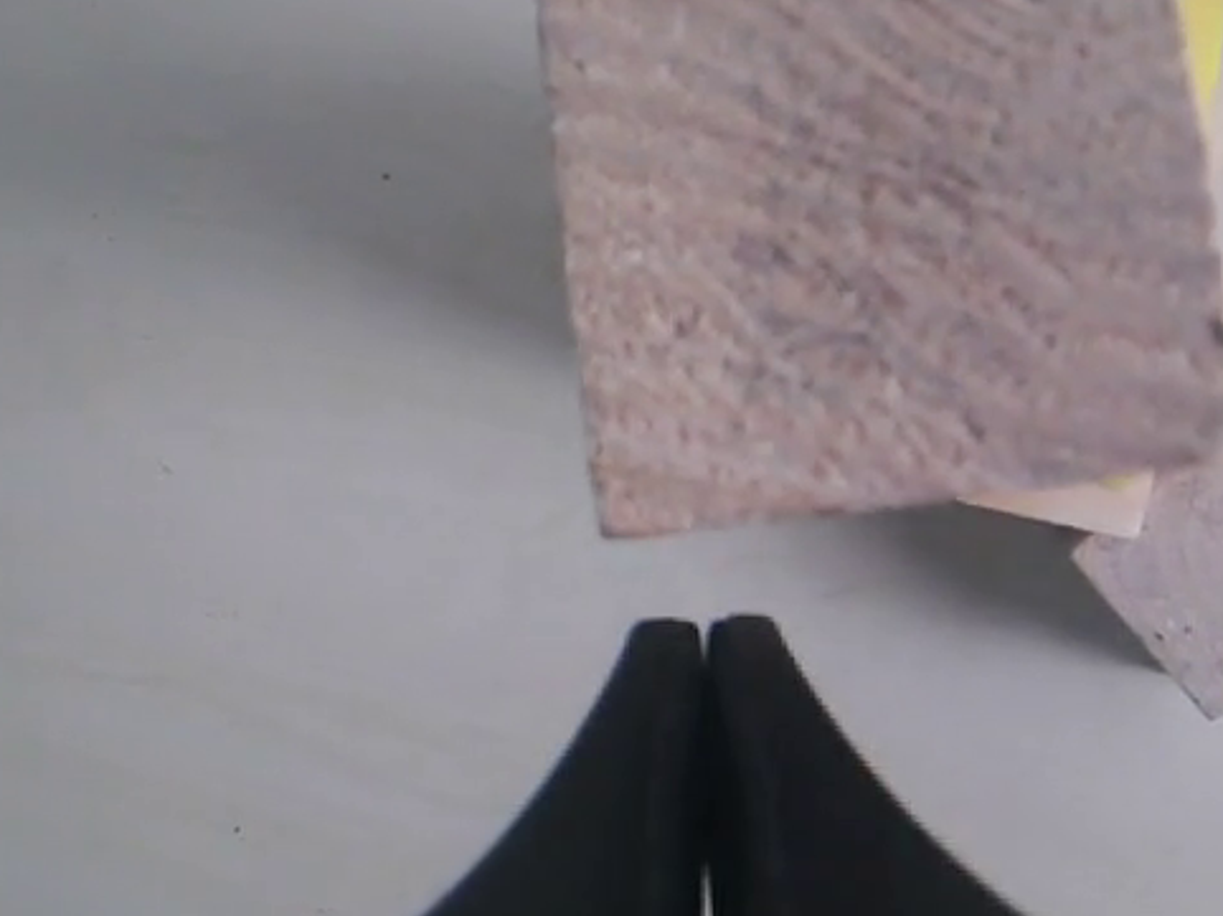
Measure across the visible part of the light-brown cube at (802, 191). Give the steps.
True size ≈ 5.2 cm
Edges: (564, 226), (1199, 135)
Size in pixels = sqrt((1199 - 564)^2 + (226 - 135)^2) = 641 px
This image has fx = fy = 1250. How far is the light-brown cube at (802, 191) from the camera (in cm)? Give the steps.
Depth = focal length * true size / size in pixels = 1250 * 5.2 / 641 = 10.1 cm
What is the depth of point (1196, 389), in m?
0.099
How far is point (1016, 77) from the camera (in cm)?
10.1
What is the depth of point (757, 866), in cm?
7.7
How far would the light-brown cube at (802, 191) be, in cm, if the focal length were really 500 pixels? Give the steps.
Depth = focal length * true size / size in pixels = 500 * 5.2 / 641 = 4.1 cm
